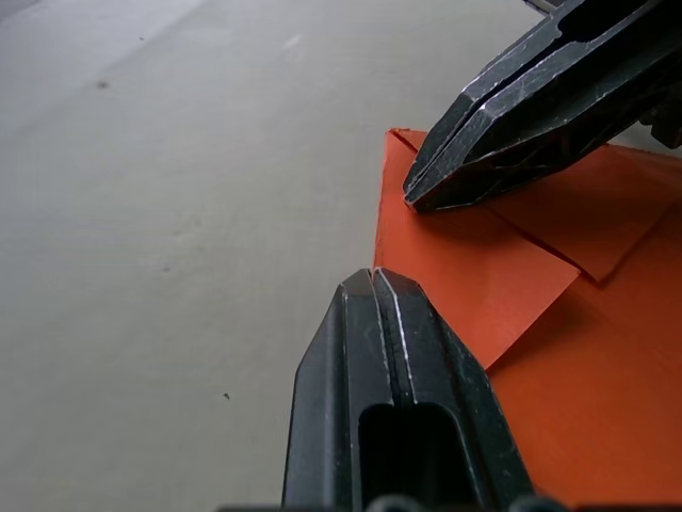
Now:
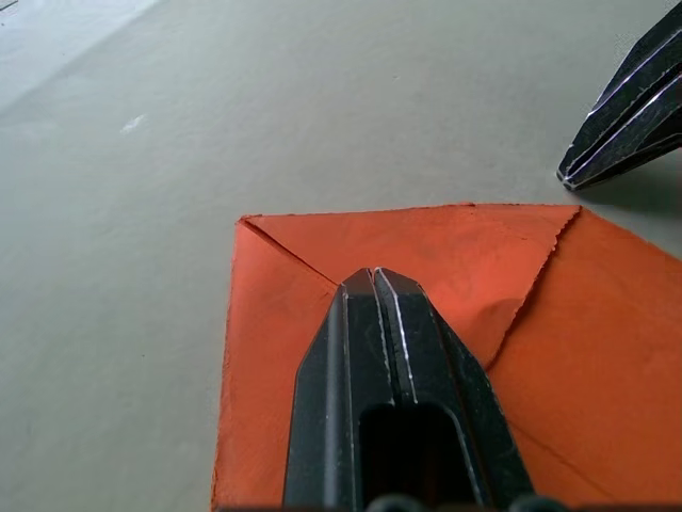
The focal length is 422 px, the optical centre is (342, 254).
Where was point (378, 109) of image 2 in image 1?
hidden
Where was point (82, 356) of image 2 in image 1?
[263, 218]
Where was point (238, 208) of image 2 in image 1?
[386, 121]
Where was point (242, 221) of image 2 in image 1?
[392, 132]
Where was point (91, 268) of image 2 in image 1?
[264, 153]
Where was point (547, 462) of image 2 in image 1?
[651, 355]
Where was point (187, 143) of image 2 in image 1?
[339, 61]
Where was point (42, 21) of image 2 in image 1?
out of view
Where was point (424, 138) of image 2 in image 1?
hidden
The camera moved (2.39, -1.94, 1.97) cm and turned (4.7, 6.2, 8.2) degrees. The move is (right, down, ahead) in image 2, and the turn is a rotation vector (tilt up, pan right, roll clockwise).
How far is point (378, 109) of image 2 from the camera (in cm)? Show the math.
Match in image 1: hidden, so can't triangulate
Depth ~ 15.1 cm
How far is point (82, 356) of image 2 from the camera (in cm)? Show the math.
Match in image 1: (263, 218)
Lens distortion: small
Corrected for the turn = (263, 218) rotated by (-4.7, -6.2, -8.2) degrees = (213, 267)
Parallax in x = 213 - 82 = 131 px
Pixels from centre = 213 - 342 = -129 px
Depth = (focal length * move right - pixels from centre * move ahead) / parallax = (422 * 2.39 - (-129) * 1.97) / 131 = (1008.58 - (-254.13)) / 131 = 1262.71 / 131 = 9.6 cm
